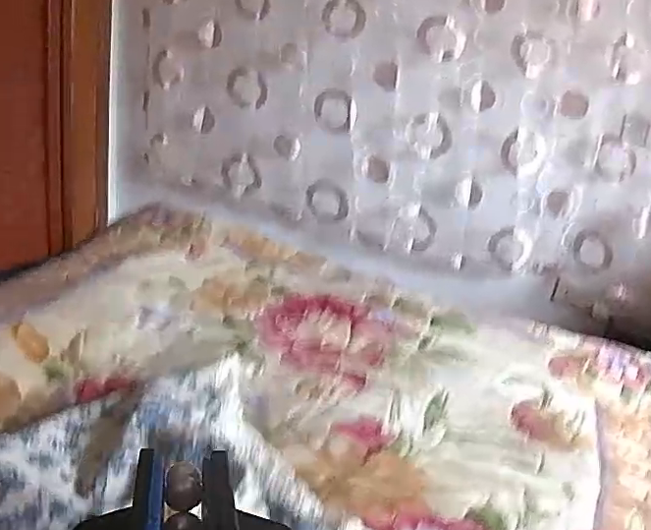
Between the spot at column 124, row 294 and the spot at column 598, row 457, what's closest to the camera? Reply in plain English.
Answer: That's the spot at column 598, row 457.
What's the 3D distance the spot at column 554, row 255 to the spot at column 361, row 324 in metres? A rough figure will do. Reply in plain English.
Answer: Close to 1.0 m.
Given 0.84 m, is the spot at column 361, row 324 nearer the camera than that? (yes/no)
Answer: no
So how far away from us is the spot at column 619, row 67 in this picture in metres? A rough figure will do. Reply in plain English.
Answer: The spot at column 619, row 67 sits about 1.7 m away.
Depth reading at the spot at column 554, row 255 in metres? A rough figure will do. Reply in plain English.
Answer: Maybe 2.0 m.
